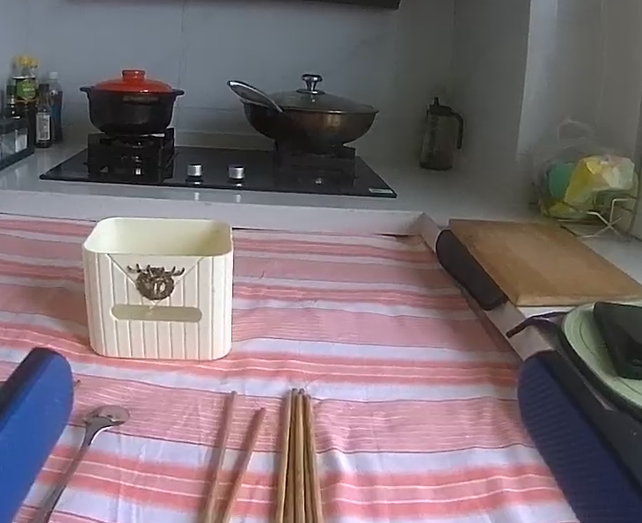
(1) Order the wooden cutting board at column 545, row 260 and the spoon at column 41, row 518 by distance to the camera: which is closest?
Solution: the spoon
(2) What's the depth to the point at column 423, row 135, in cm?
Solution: 156.3 cm
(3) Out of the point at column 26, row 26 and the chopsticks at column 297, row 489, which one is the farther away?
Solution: the point at column 26, row 26
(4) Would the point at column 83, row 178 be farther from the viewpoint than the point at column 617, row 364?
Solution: yep
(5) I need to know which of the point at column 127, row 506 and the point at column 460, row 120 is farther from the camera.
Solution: the point at column 460, row 120
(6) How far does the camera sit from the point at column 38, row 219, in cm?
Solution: 93.7 cm
